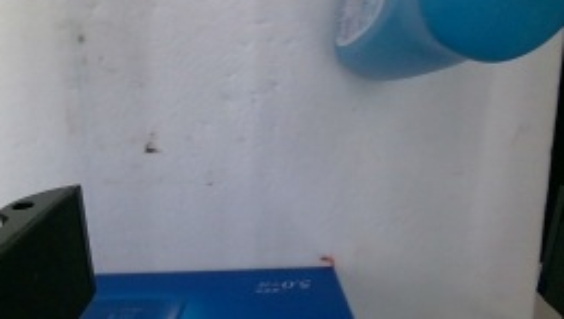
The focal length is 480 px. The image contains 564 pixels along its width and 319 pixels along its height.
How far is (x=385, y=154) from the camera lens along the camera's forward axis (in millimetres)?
305

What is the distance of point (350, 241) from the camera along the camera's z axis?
12.28 inches

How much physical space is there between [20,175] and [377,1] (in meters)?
0.24

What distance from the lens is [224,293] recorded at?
0.890ft

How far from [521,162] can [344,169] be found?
4.57 inches

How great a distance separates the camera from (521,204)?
31.5 centimetres

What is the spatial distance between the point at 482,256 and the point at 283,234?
13.6 centimetres

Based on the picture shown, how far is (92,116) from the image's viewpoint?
292 mm

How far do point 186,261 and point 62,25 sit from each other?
0.534 feet

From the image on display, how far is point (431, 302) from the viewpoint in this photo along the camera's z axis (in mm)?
321

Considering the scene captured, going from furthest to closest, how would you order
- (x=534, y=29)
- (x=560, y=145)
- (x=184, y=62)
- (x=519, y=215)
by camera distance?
(x=560, y=145) > (x=519, y=215) > (x=184, y=62) > (x=534, y=29)

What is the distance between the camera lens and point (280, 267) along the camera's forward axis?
12.28 inches

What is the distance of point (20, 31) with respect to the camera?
0.928 feet

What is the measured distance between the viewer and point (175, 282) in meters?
0.29

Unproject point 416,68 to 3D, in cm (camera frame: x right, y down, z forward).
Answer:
(5.6, -3.7, 20.1)

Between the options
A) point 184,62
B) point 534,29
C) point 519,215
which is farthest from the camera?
point 519,215

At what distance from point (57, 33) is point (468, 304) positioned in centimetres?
31.8

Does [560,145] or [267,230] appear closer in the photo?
[267,230]

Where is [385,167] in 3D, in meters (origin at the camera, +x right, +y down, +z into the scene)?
(0.067, 0.005, 0.306)

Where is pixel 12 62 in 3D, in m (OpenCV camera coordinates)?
(-0.162, -0.058, 0.285)

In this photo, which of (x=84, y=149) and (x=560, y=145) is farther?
(x=560, y=145)

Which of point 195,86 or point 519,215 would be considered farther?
point 519,215

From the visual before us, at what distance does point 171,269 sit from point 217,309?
0.224ft
